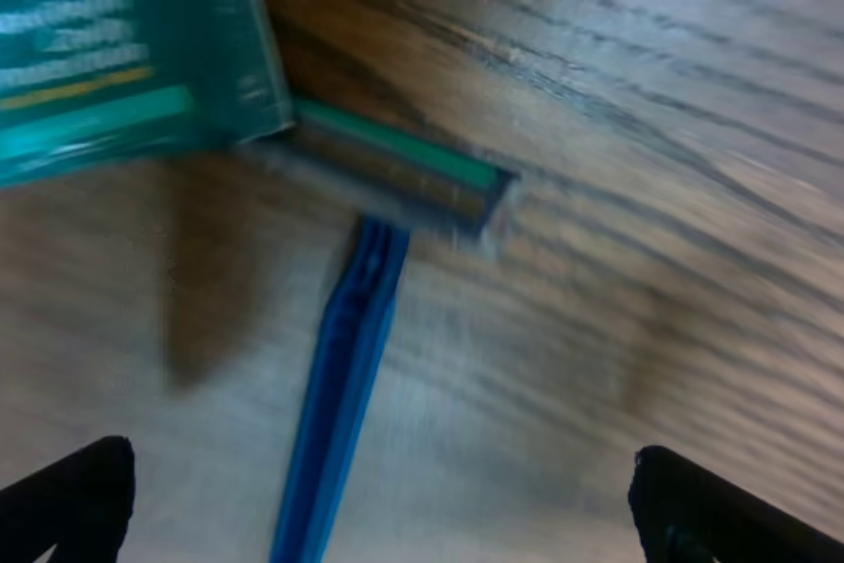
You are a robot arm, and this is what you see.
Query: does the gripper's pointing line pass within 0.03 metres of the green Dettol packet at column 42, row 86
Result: no
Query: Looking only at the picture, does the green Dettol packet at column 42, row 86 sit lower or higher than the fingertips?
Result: higher
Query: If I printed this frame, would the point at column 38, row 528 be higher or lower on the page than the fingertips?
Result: lower
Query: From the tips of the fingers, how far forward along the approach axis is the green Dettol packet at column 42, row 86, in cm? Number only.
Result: 0.6
